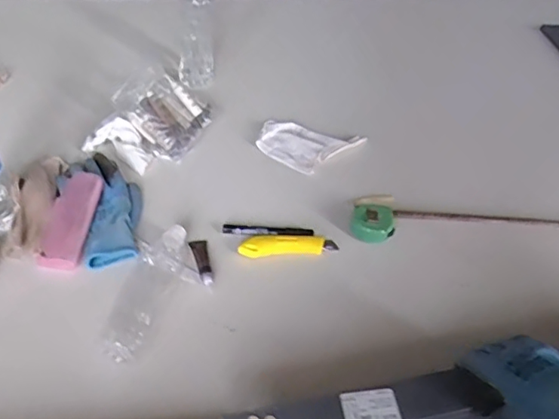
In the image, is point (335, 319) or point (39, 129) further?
point (39, 129)

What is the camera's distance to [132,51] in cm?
118.0

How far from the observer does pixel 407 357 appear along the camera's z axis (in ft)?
2.314

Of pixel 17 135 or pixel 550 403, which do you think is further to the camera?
pixel 17 135

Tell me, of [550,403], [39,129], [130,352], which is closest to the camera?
[550,403]

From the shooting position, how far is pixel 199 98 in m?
1.060

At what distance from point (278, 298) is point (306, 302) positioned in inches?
1.57

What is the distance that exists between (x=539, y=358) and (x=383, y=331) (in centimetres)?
19.5

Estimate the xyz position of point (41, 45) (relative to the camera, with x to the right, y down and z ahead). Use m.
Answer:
(-0.507, -0.350, 1.199)

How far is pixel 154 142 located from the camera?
3.222 ft

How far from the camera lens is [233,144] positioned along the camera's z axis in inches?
40.49

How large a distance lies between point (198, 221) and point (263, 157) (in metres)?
0.198

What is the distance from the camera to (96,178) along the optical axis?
868 mm

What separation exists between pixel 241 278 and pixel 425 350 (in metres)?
0.272

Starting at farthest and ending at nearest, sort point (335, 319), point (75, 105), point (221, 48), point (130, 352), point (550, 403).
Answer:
1. point (221, 48)
2. point (75, 105)
3. point (335, 319)
4. point (130, 352)
5. point (550, 403)

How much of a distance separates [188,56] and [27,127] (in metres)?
0.355

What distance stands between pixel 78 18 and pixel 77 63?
19.5cm

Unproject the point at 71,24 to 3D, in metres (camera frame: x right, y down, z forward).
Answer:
(-0.469, -0.417, 1.266)

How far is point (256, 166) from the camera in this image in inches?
40.40

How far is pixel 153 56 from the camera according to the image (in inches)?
46.06

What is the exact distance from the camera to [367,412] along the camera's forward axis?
2.010 feet

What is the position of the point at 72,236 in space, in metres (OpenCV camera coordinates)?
(-0.297, 0.038, 0.807)

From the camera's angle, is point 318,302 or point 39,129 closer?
point 318,302
